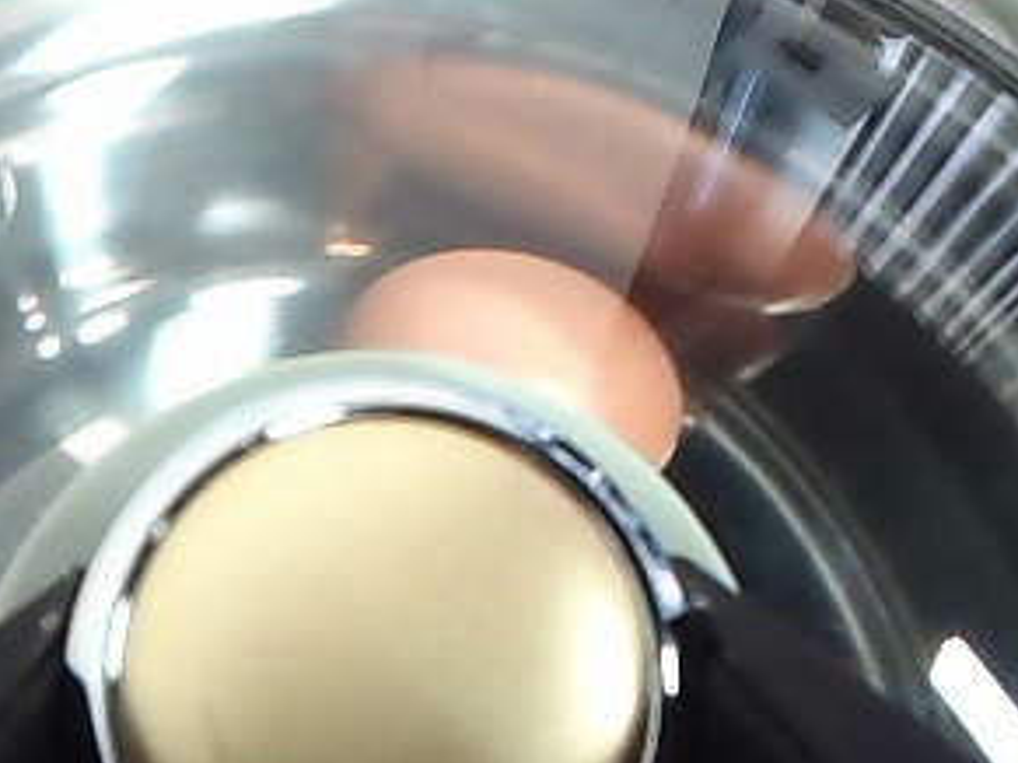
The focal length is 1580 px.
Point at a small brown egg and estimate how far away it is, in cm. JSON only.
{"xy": [536, 341], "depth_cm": 21.8}
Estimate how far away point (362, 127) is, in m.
0.229
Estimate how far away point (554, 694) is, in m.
0.106
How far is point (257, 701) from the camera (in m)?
0.106
